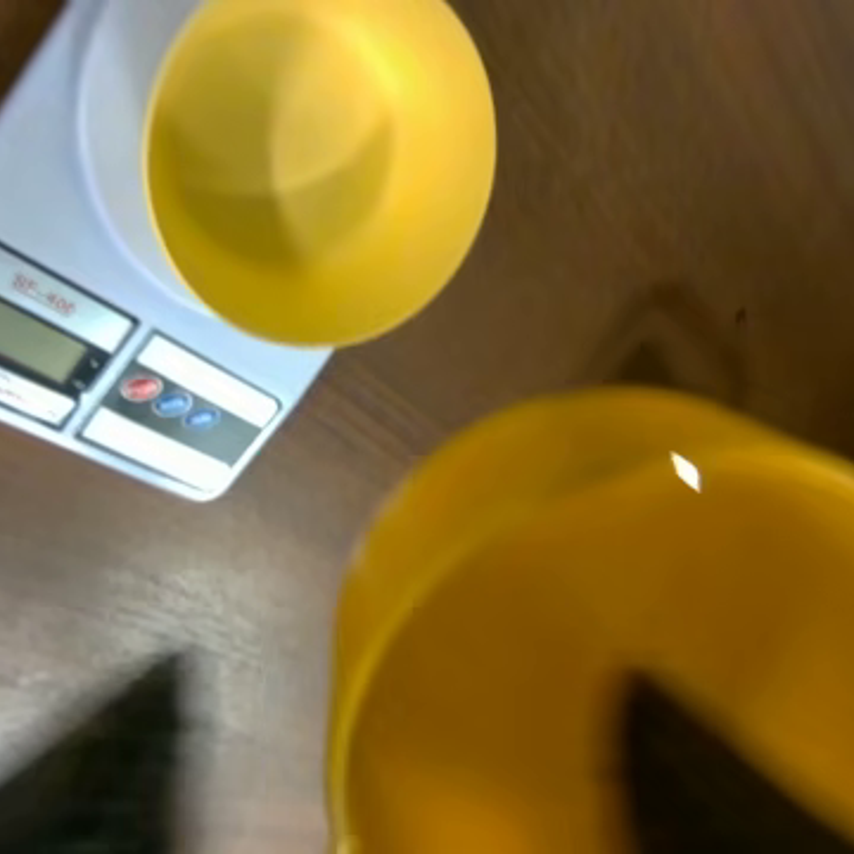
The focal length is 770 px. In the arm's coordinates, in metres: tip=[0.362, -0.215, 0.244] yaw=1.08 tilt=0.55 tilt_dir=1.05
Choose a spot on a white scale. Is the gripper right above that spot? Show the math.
White scale: at (36, 319)
Where the gripper would land: (66, 264)
Error right in the image ≈ -0.014 m
Error up in the image ≈ -0.019 m
Image right, in the arm's axes = (cos(yaw), sin(yaw)) = (cos(1.08), sin(1.08)) = (0.471, 0.882)
Image up, in the arm's axes = (-sin(yaw), cos(yaw)) = (-0.882, 0.471)
Move = error right × image right + error up × image up = -0.014 × (0.471, 0.882) + (-0.019) × (-0.882, 0.471) = (0.010, -0.021) m
Goal = tip + move = (0.362, -0.215) + (0.010, -0.021) = (0.372, -0.236) m
Length of the move = √(0.010² + (-0.021)²) = 0.023 m
Lined up (within 0.02 m)? 0.023 ≥ 0.02, so no
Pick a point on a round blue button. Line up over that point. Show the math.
Round blue button: at (171, 404)
Where the gripper would land: (66, 264)
Error right in the image ≈ 0.030 m
Error up in the image ≈ -0.063 m
Image right, in the arm's axes = (cos(yaw), sin(yaw)) = (cos(1.08), sin(1.08)) = (0.471, 0.882)
Image up, in the arm's axes = (-sin(yaw), cos(yaw)) = (-0.882, 0.471)
Move = error right × image right + error up × image up = 0.030 × (0.471, 0.882) + (-0.063) × (-0.882, 0.471) = (0.070, -0.003) m
Goal = tip + move = (0.362, -0.215) + (0.070, -0.003) = (0.432, -0.218) m
Length of the move = √(0.070² + (-0.003)²) = 0.070 m
Already lined up (within 0.02 m)? 0.070 ≥ 0.02, so no
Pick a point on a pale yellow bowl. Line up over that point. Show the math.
Pale yellow bowl: at (321, 131)
Where the gripper would land: (66, 264)
Error right in the image ≈ 0.090 m
Error up in the image ≈ 0.042 m
Image right, in the arm's axes = (cos(yaw), sin(yaw)) = (cos(1.08), sin(1.08)) = (0.471, 0.882)
Image up, in the arm's axes = (-sin(yaw), cos(yaw)) = (-0.882, 0.471)
Move = error right × image right + error up × image up = 0.090 × (0.471, 0.882) + 0.042 × (-0.882, 0.471) = (0.005, 0.099) m
Goal = tip + move = (0.362, -0.215) + (0.005, 0.099) = (0.367, -0.116) m
Length of the move = √(0.005² + 0.099²) = 0.099 m
Already lined up (within 0.02 m)? 0.099 ≥ 0.02, so no
